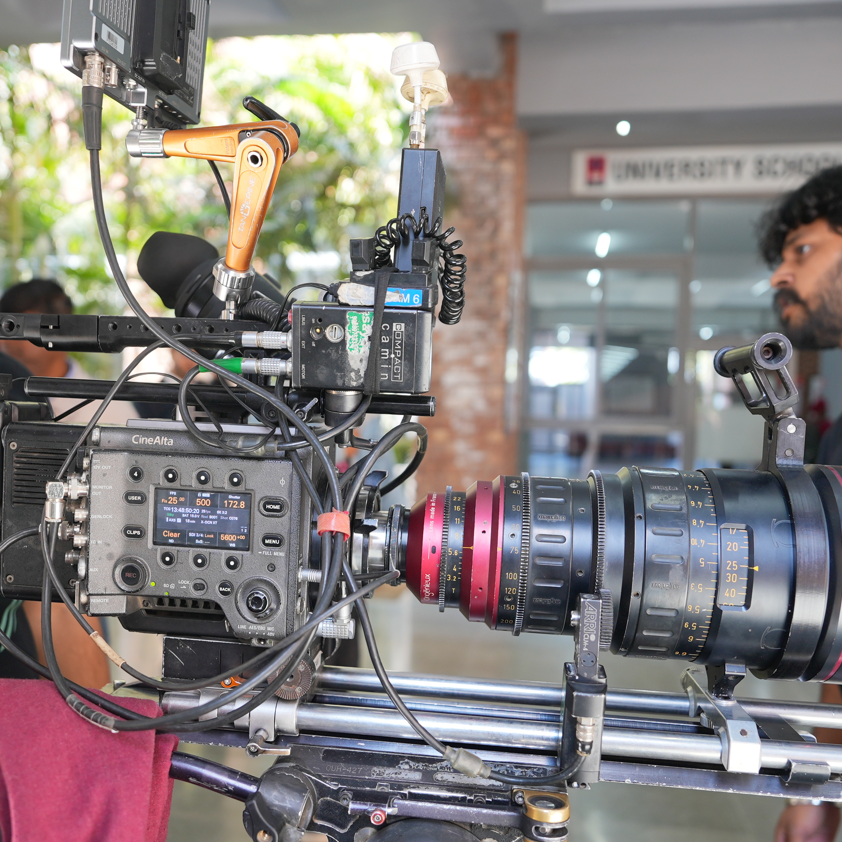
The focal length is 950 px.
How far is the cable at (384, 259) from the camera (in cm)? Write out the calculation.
Edge pixels: (438, 219), (438, 319)
Real size: about 7.3 cm
Size in pixels = 319 - 219 = 100 px
Distance from the camera = focal length * real size / size in pixels = 950 * 7.3 / 100 = 69.3 cm
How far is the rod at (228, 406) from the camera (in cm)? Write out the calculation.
Edge pixels: (23, 389), (434, 406)
Real size: about 30.9 cm
Size in pixels = sqrt((434 - 23)^2 + (406 - 389)^2) = 411 px
Distance from the camera = focal length * real size / size in pixels = 950 * 30.9 / 411 = 71.4 cm
